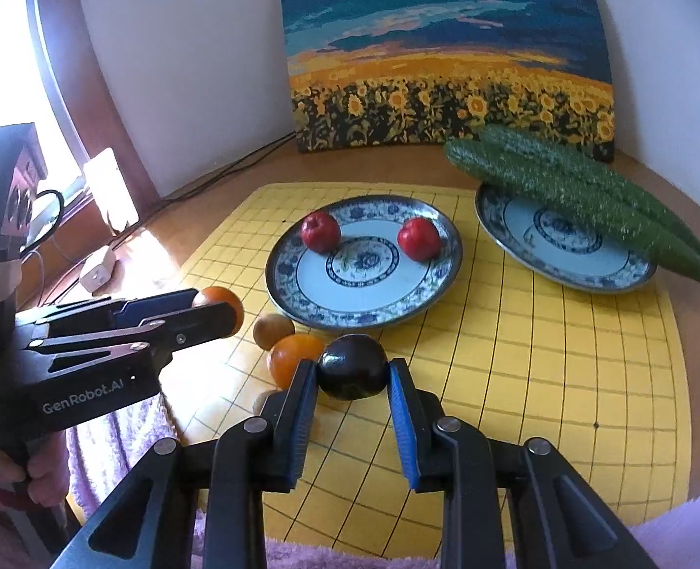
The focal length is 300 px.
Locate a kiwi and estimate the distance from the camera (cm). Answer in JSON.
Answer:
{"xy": [272, 331], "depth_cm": 18.7}

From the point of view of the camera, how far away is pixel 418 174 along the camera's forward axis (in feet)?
1.048

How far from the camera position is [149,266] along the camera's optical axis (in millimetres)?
316

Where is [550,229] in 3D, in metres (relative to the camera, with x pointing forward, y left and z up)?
(0.208, -0.165, 0.047)

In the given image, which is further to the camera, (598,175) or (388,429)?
(598,175)

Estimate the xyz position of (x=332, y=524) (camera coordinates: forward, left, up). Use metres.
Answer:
(0.112, 0.009, -0.115)

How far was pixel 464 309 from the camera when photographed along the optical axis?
18.4 centimetres

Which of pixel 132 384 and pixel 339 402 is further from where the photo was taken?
pixel 339 402

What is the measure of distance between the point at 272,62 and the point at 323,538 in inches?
24.05

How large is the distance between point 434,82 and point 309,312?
13.53 inches

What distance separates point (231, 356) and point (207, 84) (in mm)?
474

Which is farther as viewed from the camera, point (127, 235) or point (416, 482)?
point (127, 235)

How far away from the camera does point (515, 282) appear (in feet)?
0.618

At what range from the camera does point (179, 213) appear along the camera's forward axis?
0.404 m

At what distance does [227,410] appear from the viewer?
17.8cm

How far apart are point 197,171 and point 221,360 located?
1.428ft

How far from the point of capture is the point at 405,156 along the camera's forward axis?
0.362m

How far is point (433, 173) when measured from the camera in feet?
1.038

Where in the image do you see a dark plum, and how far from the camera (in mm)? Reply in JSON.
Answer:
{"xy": [352, 373], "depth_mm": 110}

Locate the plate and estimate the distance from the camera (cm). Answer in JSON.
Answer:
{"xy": [445, 274], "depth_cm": 19.3}
